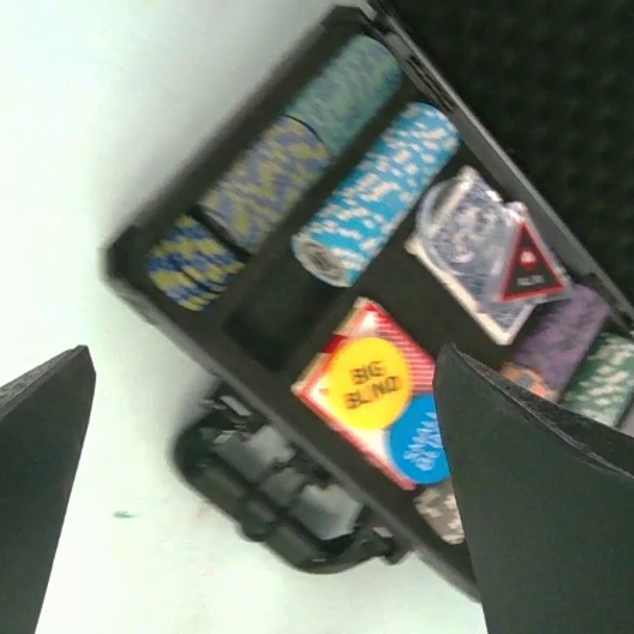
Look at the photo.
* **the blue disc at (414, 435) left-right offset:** 8 centimeters right
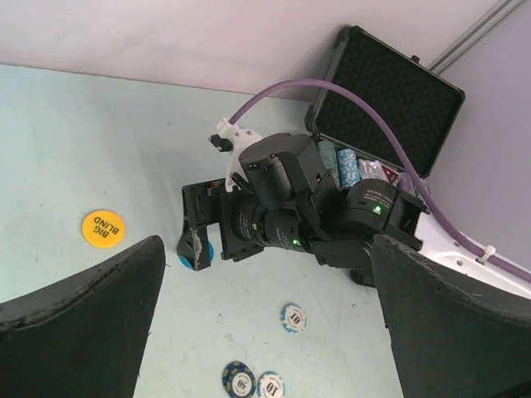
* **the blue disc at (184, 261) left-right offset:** 12 centimeters left
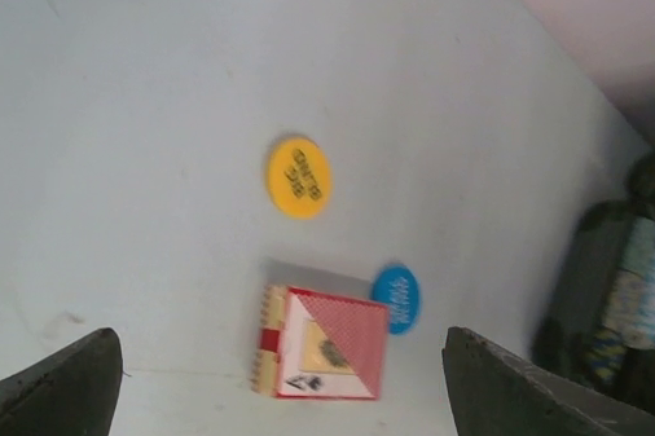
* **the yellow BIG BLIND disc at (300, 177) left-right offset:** 1 centimeter right
